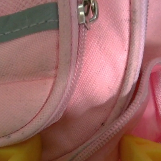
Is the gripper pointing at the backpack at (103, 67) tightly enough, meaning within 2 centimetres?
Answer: no
